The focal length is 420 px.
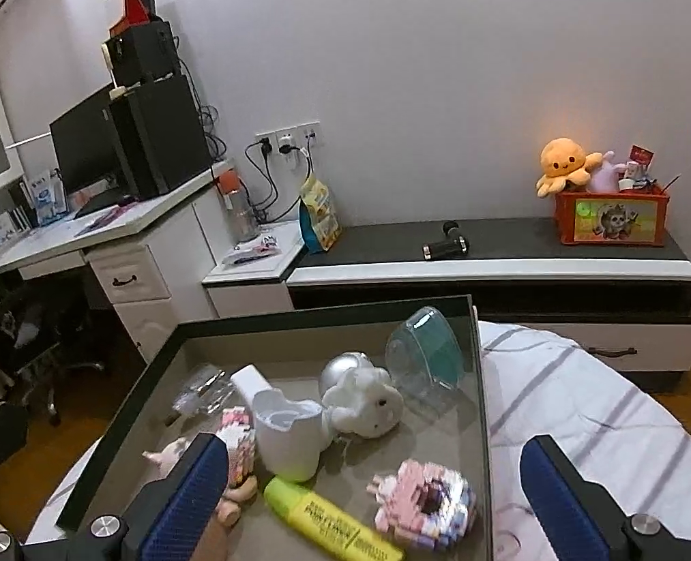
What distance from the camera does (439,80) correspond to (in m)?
1.144

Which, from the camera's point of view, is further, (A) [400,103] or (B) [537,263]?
(A) [400,103]

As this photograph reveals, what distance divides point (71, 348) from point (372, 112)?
1.664 meters

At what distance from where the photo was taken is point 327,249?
1.342 m

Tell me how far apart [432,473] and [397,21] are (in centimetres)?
124.2

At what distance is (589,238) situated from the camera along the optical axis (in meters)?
1.030

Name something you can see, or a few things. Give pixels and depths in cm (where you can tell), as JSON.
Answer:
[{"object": "tray", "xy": [479, 442]}, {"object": "round table", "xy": [618, 407], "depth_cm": 24.7}, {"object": "yellow highlighter", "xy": [337, 525], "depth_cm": 21.5}]

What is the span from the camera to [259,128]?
1.389 m

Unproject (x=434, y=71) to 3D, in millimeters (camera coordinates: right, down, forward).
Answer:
(254, -634, 1131)

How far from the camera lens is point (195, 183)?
4.235 feet

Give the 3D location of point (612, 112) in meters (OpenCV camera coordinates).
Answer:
(0.781, -0.534, 1.007)

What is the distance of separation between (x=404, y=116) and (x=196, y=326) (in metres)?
1.063

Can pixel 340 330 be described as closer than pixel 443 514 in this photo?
No

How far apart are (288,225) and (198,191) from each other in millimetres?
346

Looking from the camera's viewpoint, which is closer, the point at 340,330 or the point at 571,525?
the point at 571,525

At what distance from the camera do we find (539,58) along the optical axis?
1.010m

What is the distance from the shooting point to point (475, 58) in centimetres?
107.4

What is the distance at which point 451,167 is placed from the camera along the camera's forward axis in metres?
1.271
